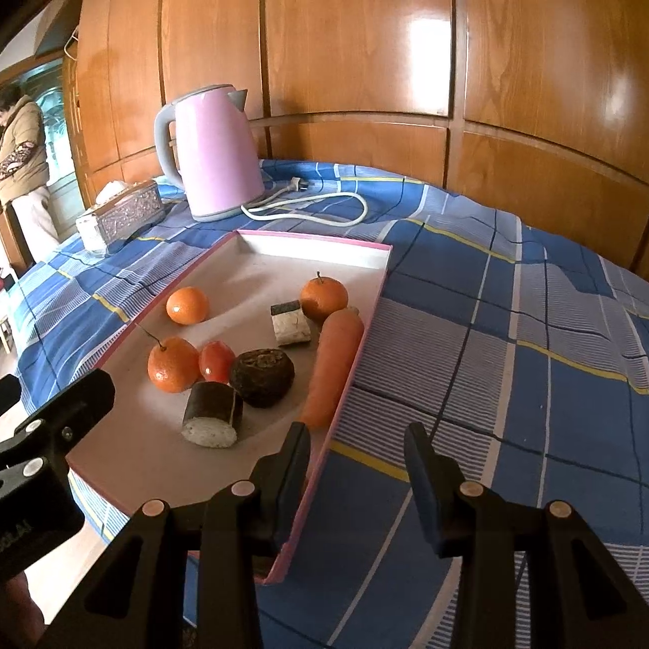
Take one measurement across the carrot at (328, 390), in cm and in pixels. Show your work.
True span ≈ 2.1 cm
Edges: (309, 384), (341, 395)
Span in pixels = √((341 - 309)² + (395 - 384)²) = 34 px
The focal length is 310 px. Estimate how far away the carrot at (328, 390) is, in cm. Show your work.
Distance from the camera = focal length × true span / span in pixels = 310 × 2.1 / 34 = 19.1 cm
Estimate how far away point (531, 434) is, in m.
0.18
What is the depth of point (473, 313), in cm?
27.2
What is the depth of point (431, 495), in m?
0.08
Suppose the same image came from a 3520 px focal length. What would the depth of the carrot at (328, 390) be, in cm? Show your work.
Distance from the camera = focal length × true span / span in pixels = 3520 × 2.1 / 34 = 217.4 cm
